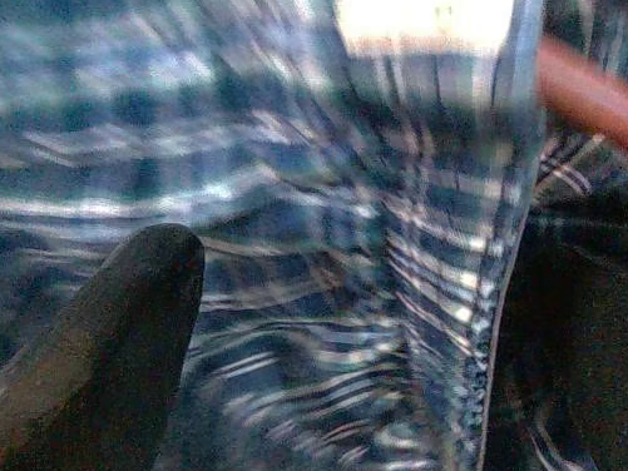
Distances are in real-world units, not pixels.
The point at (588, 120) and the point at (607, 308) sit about 0.03 meters from each other.
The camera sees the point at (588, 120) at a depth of 0.07 meters.
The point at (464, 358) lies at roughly 0.09 meters from the camera.
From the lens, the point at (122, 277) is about 0.07 meters away.
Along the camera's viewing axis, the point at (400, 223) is 0.10 meters out.
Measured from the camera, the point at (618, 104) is 0.07 meters away.
